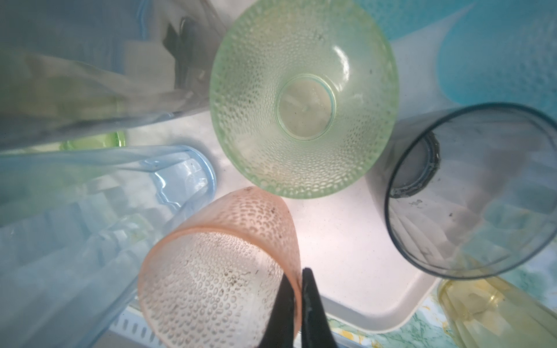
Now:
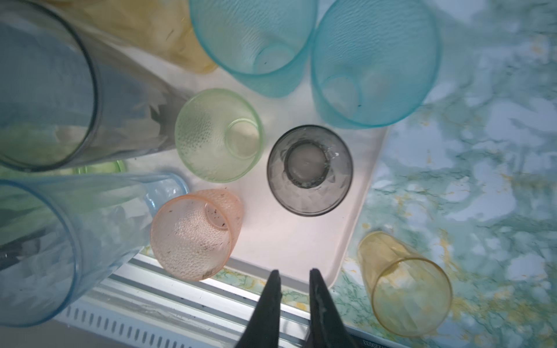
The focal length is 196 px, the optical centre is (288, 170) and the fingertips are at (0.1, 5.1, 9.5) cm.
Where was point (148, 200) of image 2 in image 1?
[161, 199]
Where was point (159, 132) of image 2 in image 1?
[176, 82]
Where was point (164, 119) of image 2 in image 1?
[188, 51]
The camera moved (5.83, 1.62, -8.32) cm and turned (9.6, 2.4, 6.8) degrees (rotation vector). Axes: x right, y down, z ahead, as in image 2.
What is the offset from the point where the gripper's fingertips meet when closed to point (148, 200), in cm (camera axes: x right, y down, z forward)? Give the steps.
Same point in image 1: (161, 199)
Lens distortion: small
With the camera's turn undone = (161, 199) rotated by (-9.6, -2.4, -6.8) degrees = (149, 252)
Disparity in y = 252 - 200 = 52 px
Pixels from centre = 252 - 170 = 82 px
Depth = (focal length * move down - pixels from centre * move ahead) / disparity = (196 * 1.62 - 82 * (-8.32)) / 52 = (317.52 - (-682.24)) / 52 = 999.76 / 52 = 19.2 cm
Right of the camera ≈ -13.9 cm
Down from the camera ≈ 2.8 cm
From the fingertips = (right, down, depth) - fingertips = (-13.9, 2.8, 19.2) - (0.1, 5.1, 9.5) = (-14.0, -2.3, 9.7) cm
Is that point where the fingertips would close? no
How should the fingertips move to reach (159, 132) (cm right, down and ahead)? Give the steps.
Same point in image 1: (176, 82)
Lens distortion: small
With the camera's turn undone = (176, 82) rotated by (-9.6, -2.4, -6.8) degrees = (164, 131)
Disparity in x = 164 - 159 = 5 px, too small to triangulate
Estimated depth ≈ 16.0 cm
Right of the camera ≈ -10.6 cm
Down from the camera ≈ -2.8 cm
From the fingertips = (right, down, depth) - fingertips = (-10.6, -2.8, 16.0) - (0.1, 5.1, 9.5) = (-10.7, -7.9, 6.5) cm
Is that point where the fingertips would close? no
